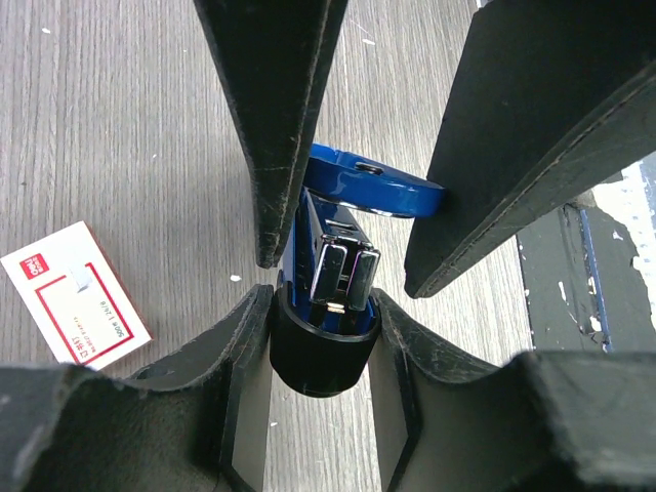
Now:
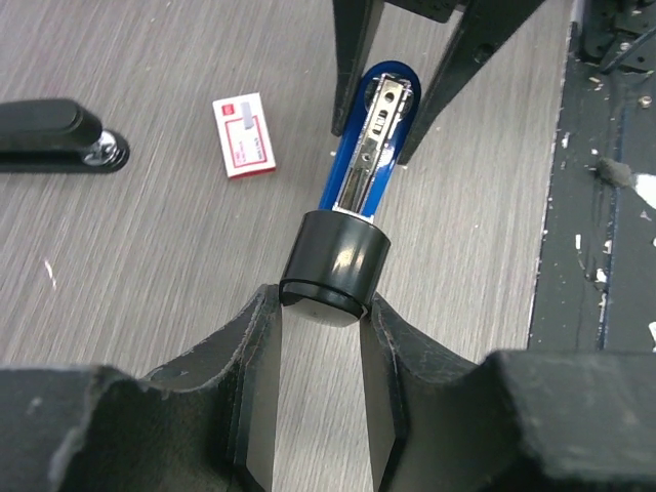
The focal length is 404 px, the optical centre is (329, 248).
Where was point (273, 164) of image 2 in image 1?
[146, 338]
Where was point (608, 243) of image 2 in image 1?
[591, 281]
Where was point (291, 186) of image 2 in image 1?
hidden
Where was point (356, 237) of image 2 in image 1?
moved
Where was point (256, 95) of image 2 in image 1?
[81, 226]
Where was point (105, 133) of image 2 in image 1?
out of view
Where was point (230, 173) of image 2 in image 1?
hidden
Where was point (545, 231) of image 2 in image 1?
[527, 291]
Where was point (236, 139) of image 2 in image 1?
[66, 316]
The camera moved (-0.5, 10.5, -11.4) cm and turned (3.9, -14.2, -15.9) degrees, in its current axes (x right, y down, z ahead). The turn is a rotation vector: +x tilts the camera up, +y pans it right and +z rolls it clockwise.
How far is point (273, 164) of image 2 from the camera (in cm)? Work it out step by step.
Match in image 1: (146, 338)
Lens distortion: small
Without the rotation = (146, 338) rotated by (-3.9, 14.2, 15.9) degrees = (234, 321)
Disparity in y = 321 - 164 = 157 px
Pixels from centre = 321 - 248 = 73 px
Depth = (focal length * move down - pixels from centre * move ahead) / disparity = (404 * 10.5 - 73 * (-11.4)) / 157 = (4242 - (-832.2)) / 157 = 5074.2 / 157 = 32.3 cm
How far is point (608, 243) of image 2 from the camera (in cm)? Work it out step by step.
Match in image 1: (591, 281)
Lens distortion: small
Without the rotation = (591, 281) rotated by (-3.9, 14.2, 15.9) degrees = (739, 424)
Disparity in y = 424 - 243 = 181 px
Pixels from centre = 424 - 248 = 176 px
Depth = (focal length * move down - pixels from centre * move ahead) / disparity = (404 * 10.5 - 176 * (-11.4)) / 181 = (4242 - (-2006.4)) / 181 = 6248.4 / 181 = 34.5 cm
